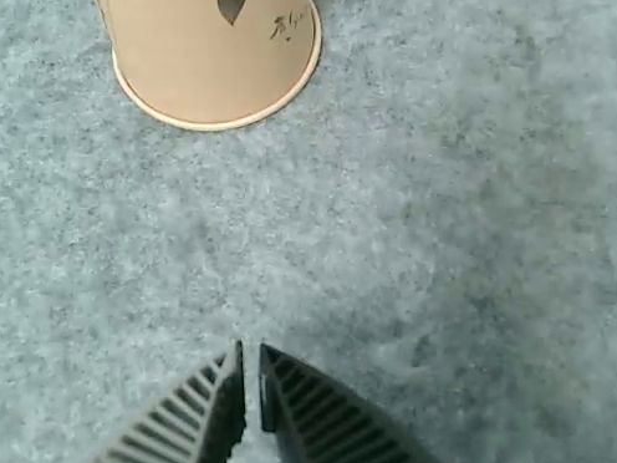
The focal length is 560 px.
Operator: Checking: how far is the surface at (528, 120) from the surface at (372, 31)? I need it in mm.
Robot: 49
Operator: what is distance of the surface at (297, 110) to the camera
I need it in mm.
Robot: 156
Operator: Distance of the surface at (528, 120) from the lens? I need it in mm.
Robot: 154
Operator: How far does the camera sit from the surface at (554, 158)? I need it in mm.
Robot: 150
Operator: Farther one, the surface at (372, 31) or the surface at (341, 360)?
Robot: surface at (372, 31)
